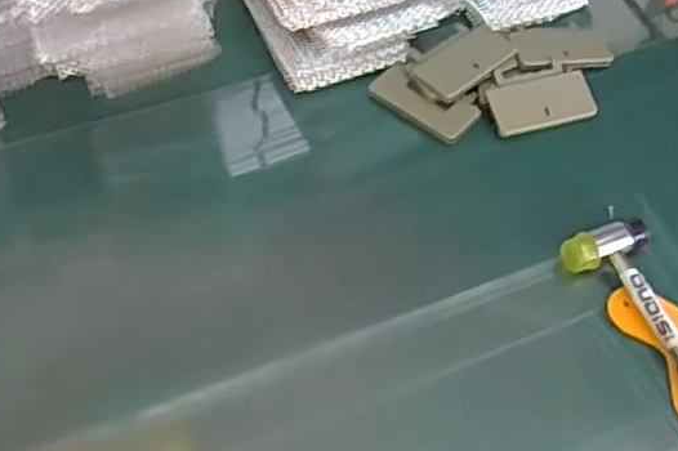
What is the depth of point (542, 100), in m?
0.651
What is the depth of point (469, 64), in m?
0.656
